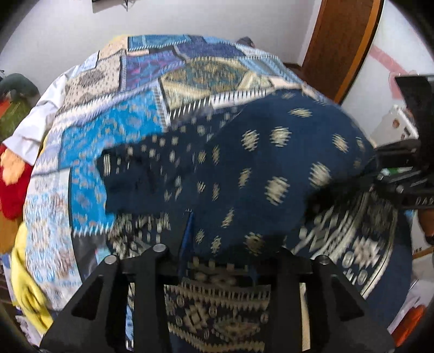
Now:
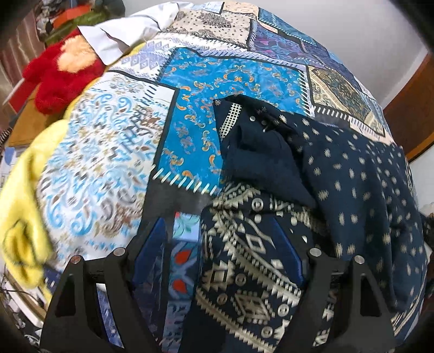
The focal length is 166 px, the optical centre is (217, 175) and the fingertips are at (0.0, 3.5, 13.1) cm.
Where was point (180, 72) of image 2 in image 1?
[70, 151]
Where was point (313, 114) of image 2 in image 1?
[169, 122]
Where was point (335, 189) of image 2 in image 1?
[175, 185]
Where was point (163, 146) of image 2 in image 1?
[71, 213]
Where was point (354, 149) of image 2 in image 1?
[204, 134]
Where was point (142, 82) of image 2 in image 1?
[51, 175]
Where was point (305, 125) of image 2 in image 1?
[153, 143]
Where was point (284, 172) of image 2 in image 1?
[137, 195]
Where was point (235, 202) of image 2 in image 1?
[117, 232]
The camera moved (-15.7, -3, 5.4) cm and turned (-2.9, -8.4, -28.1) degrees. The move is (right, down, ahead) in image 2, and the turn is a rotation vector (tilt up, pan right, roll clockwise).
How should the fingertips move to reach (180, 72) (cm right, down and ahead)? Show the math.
Same point in image 1: (70, 151)
Lens distortion: too large to triangulate
Depth by eye ≈ 23.1 cm
Right of the camera ≈ -6.1 cm
Down from the camera ≈ -17.0 cm
Offset = (right, down, depth) - fingertips = (-6.1, -17.0, 23.1) - (0.0, 3.5, 13.1) = (-6.1, -20.5, 10.0) cm
Would the fingertips close on that exact spot? no
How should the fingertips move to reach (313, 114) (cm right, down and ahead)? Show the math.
Same point in image 1: (169, 122)
Lens distortion: too large to triangulate
Depth by eye ≈ 24.5 cm
Right of the camera ≈ 17.0 cm
Down from the camera ≈ -10.8 cm
Offset = (right, down, depth) - fingertips = (17.0, -10.8, 24.5) - (0.0, 3.5, 13.1) = (17.0, -14.3, 11.4) cm
Would the fingertips close on that exact spot? no
